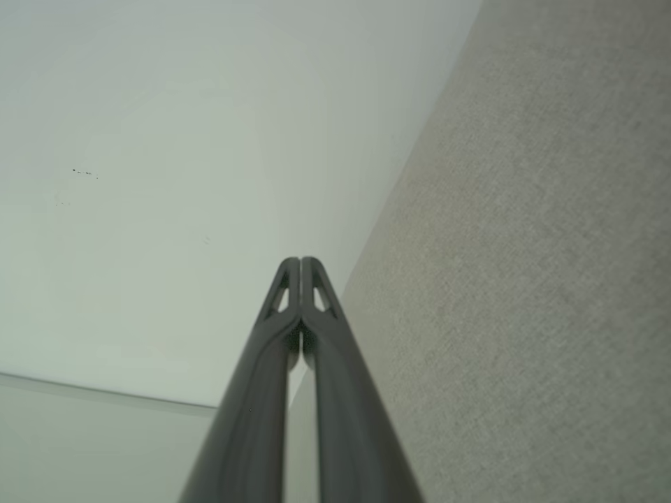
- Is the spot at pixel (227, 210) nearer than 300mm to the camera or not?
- nope
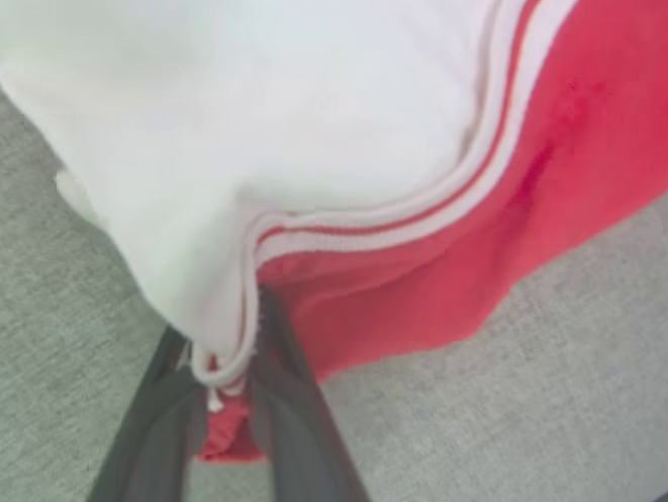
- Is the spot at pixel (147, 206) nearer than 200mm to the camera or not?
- yep
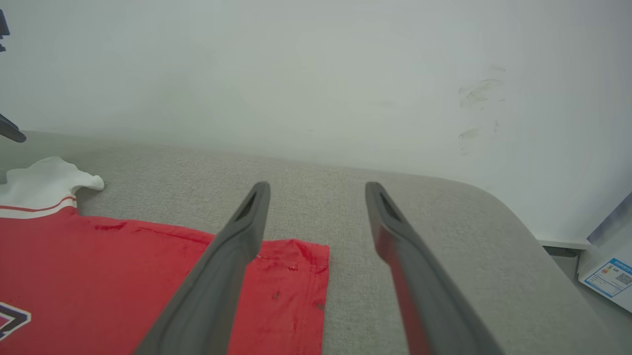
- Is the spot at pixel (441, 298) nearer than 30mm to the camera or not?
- nope
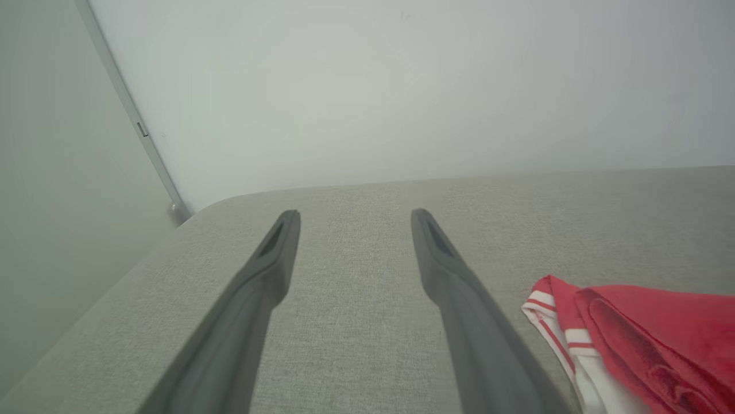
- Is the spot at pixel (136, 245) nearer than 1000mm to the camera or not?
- yep
